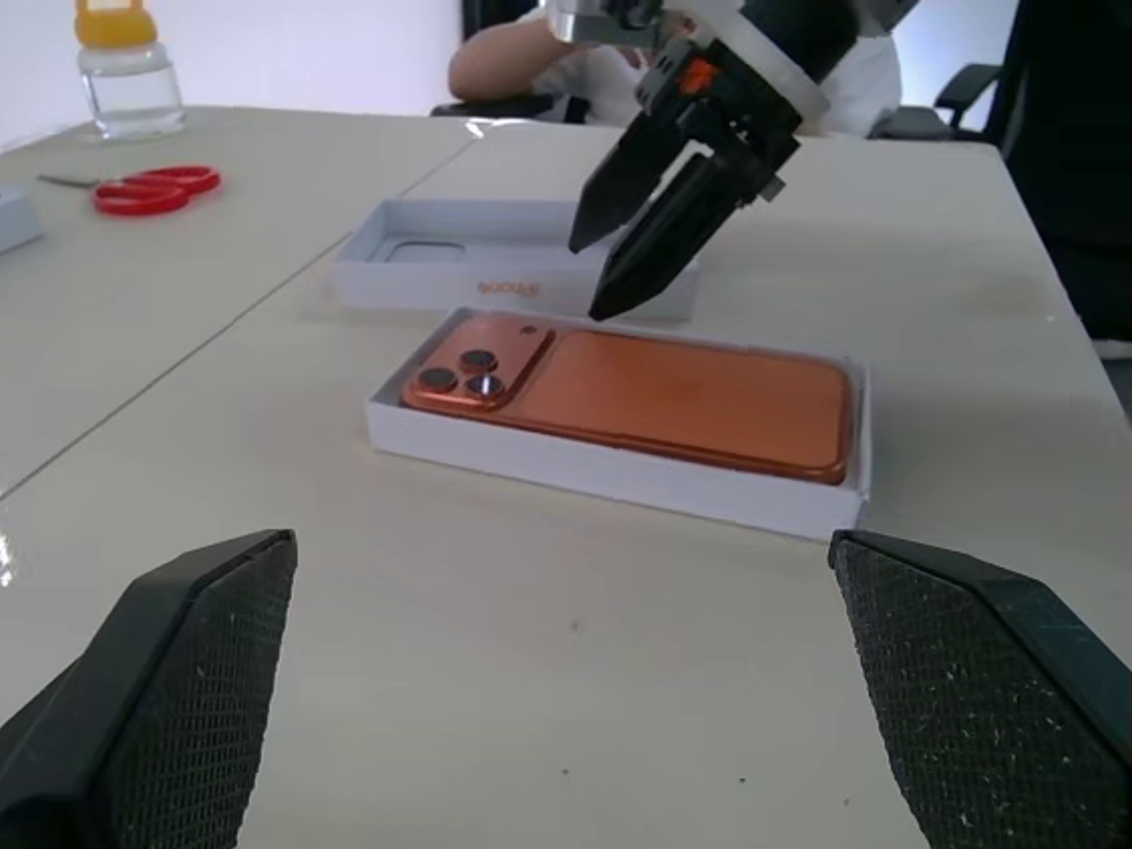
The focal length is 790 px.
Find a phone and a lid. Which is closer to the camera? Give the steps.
Phone: at (752, 411), depth ≈ 27.4 cm
Lid: at (117, 31), depth ≈ 65.7 cm
Depths: 27.4 < 65.7
Closer: phone
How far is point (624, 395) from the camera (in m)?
0.287
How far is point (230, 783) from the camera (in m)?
0.079
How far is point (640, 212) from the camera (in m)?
0.344
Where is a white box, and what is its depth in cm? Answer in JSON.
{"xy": [797, 507], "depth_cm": 25.0}
